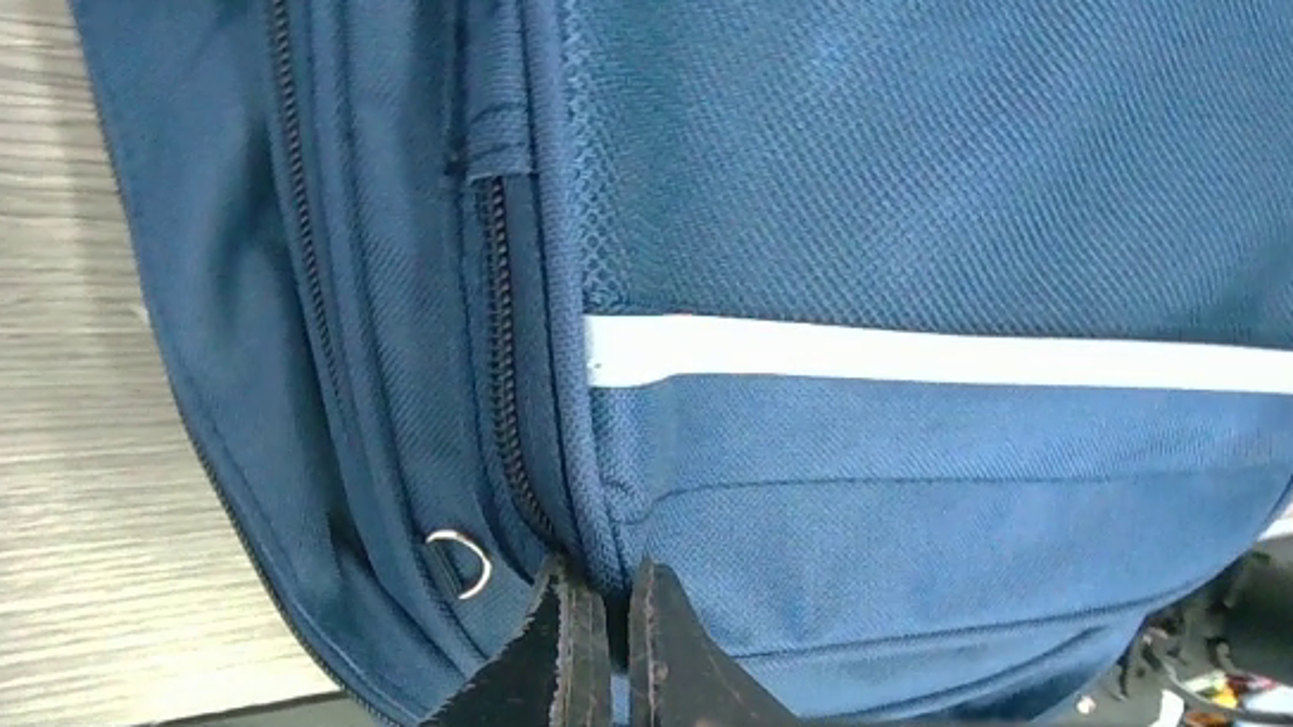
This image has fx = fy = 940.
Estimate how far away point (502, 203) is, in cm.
13.2
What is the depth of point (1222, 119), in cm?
20.3
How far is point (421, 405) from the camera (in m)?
0.145
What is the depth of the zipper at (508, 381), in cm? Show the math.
True span ~ 5.0 cm
Endpoints: (482, 185), (528, 524)
Span in pixels = sqrt((528 - 482)**2 + (524 - 185)**2) = 342 px
Depth = focal length * true span / span in pixels = 940 * 5.0 / 342 = 13.7 cm
